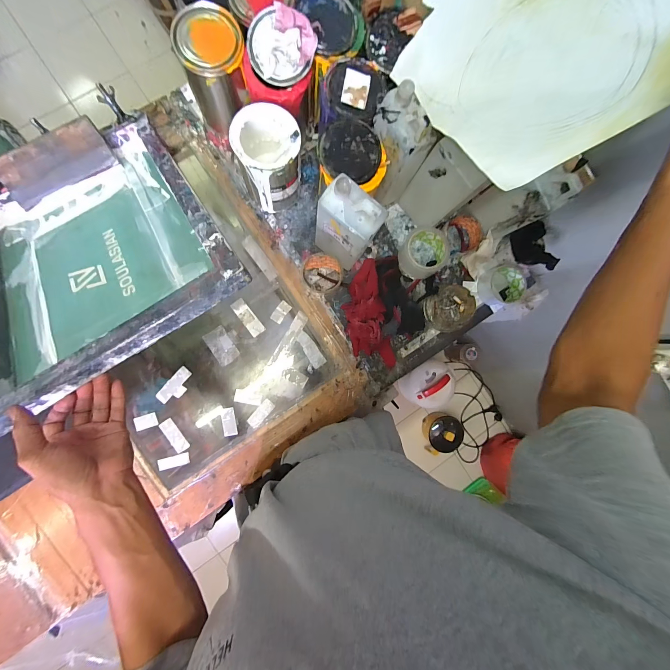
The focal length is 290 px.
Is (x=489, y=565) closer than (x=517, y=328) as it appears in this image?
Yes

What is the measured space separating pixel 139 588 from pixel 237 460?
278 mm

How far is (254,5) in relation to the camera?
0.452m

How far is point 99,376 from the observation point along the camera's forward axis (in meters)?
0.359

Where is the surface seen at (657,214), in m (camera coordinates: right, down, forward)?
(0.322, -0.120, 0.286)

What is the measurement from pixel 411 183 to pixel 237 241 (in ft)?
1.192

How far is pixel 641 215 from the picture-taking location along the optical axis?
0.298 meters

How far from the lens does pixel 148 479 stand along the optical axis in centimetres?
55.1

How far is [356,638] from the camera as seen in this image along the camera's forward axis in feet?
0.583

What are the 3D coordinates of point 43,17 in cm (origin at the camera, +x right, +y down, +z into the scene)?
(-126.5, -137.8, 124.5)

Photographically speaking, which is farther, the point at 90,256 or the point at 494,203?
the point at 494,203

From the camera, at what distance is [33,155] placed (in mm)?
484

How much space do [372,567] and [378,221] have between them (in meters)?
0.400

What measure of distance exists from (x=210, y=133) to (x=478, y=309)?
2.235 feet

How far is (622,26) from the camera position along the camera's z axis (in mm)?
354

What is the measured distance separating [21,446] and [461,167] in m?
0.651

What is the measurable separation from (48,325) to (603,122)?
2.510 feet

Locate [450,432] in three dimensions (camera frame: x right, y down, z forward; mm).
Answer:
(523, 440, 1297)

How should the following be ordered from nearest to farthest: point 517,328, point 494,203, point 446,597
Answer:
1. point 446,597
2. point 494,203
3. point 517,328

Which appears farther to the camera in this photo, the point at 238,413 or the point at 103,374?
the point at 238,413

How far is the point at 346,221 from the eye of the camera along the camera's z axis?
16.77 inches

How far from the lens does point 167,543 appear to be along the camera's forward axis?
0.343 metres

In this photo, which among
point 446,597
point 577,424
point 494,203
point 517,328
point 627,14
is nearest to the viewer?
point 446,597
